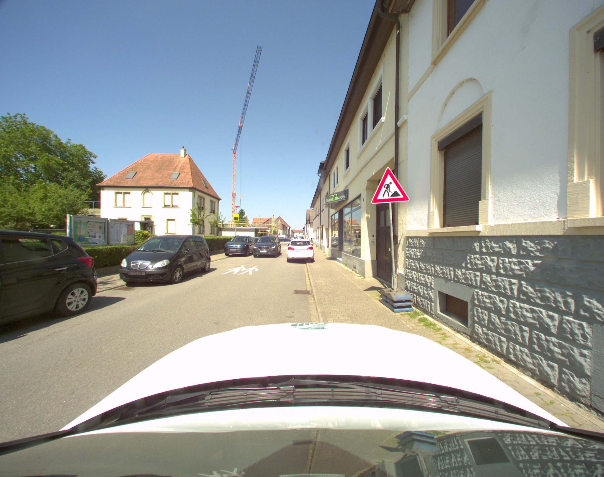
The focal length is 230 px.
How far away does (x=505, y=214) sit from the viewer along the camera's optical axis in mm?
2691

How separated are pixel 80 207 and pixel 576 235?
23.8 meters

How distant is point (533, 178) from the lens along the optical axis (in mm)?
2385

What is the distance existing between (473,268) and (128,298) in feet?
23.4

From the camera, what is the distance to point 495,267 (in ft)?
9.10

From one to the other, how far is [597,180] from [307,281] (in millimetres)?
7196

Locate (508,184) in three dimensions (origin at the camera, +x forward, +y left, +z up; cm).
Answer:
(266, -238, 61)

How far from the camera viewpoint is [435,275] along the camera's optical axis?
3.98m

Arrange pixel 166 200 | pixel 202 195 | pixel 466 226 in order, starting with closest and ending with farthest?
1. pixel 466 226
2. pixel 166 200
3. pixel 202 195

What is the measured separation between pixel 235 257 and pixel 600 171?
1721 centimetres

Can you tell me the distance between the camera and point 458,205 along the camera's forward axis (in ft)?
11.8

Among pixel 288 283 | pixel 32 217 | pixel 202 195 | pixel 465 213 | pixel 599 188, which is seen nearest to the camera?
pixel 599 188

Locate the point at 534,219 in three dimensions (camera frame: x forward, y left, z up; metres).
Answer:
(2.36, -2.39, 0.19)

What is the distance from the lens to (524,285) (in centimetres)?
240

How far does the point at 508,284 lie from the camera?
2588 mm

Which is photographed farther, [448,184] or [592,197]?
[448,184]

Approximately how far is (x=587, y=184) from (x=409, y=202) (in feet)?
10.0

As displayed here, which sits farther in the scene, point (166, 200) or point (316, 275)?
point (166, 200)

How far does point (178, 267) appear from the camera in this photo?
7.65 meters

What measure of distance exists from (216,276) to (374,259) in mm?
6142

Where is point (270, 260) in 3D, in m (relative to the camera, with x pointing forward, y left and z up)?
(15.18, 2.39, -1.55)

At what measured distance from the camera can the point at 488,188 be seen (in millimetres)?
2946

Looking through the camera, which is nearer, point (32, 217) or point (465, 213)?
point (465, 213)
